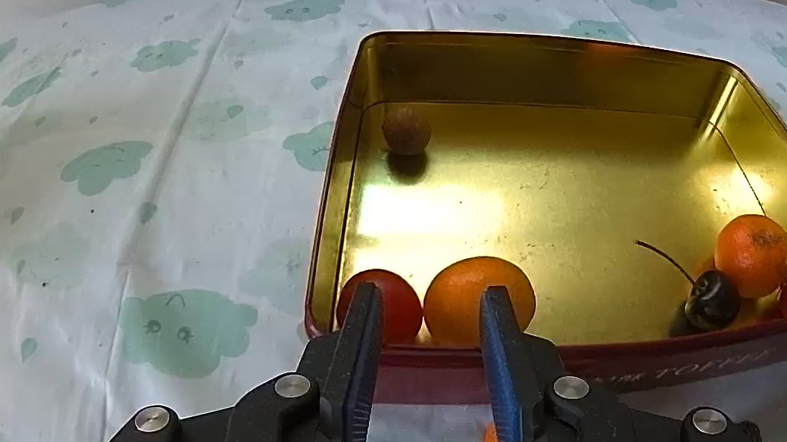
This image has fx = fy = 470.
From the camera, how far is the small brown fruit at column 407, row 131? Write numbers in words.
Twenty-three centimetres.

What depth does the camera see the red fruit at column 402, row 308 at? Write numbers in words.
Sixteen centimetres.

